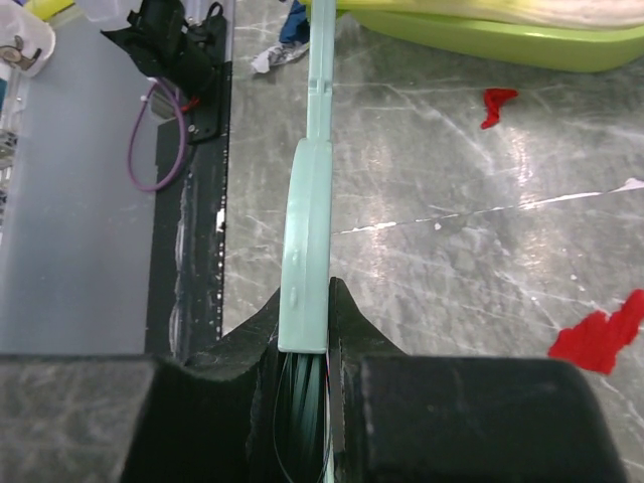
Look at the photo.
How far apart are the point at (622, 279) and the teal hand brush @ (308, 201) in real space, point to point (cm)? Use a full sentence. The actual distance between the point at (622, 279) and the teal hand brush @ (308, 201) is close to 32.1 centimetres.
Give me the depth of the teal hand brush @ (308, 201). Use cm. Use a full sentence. The distance from the camera to the teal hand brush @ (308, 201) is 10.2 centimetres.
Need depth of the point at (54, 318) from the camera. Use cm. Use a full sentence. The point at (54, 318) lies at roughly 58.8 centimetres from the camera.
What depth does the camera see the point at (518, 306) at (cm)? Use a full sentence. The point at (518, 306) appears at a camera distance of 33.8 centimetres.
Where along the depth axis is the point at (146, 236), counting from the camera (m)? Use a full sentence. Looking through the camera, the point at (146, 236) is about 0.542 metres away.
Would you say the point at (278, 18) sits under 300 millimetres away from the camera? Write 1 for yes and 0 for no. 0
